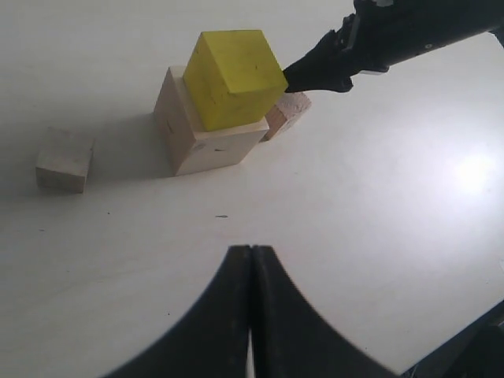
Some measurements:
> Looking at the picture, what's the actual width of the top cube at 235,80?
8.0 cm.
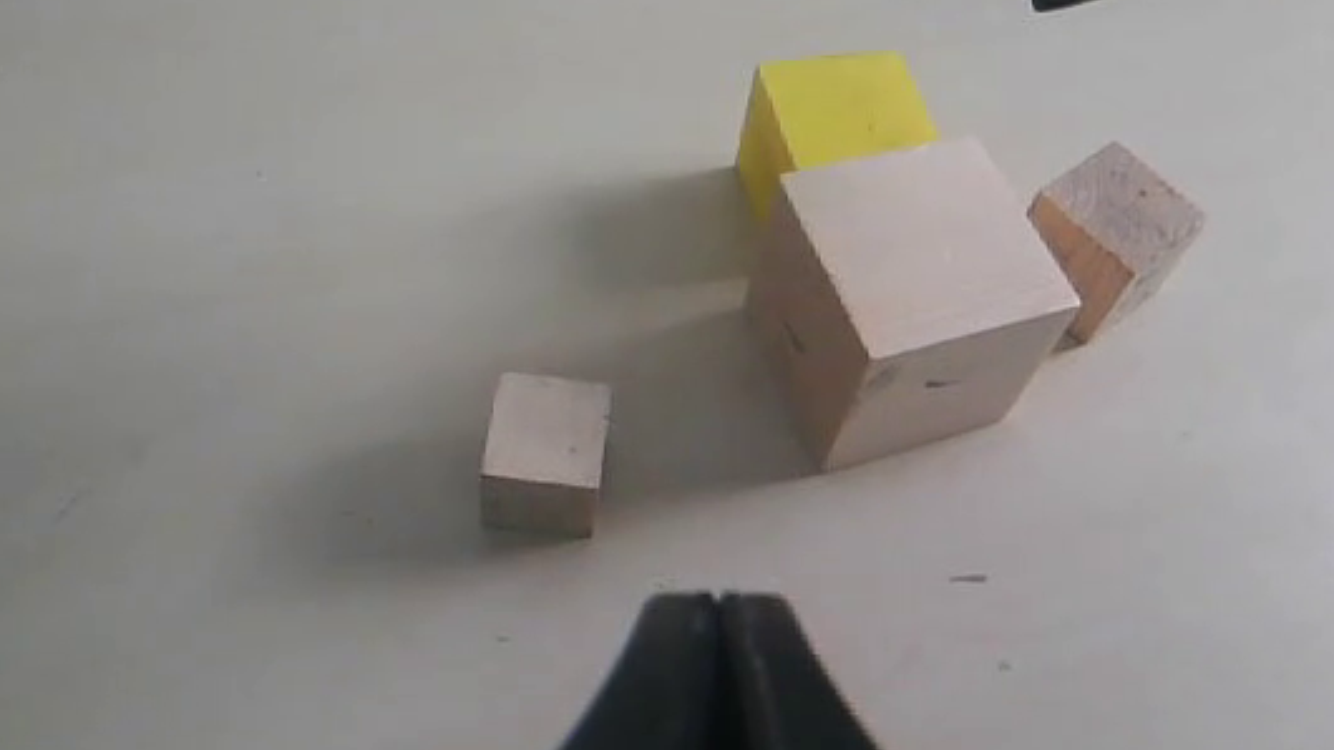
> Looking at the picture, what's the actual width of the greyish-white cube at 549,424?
3.7 cm.
